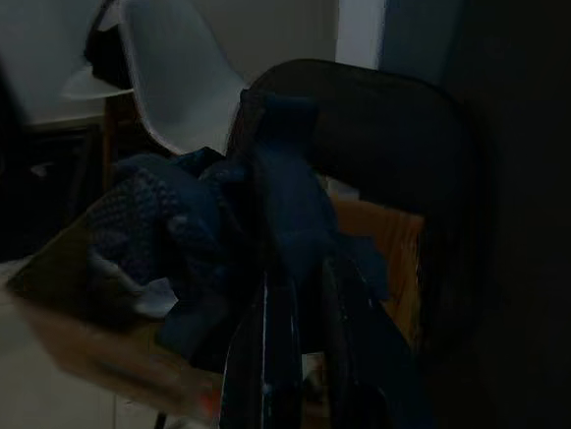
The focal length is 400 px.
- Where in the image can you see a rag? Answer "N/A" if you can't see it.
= <206, 232>
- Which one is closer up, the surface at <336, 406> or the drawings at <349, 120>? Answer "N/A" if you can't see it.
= N/A
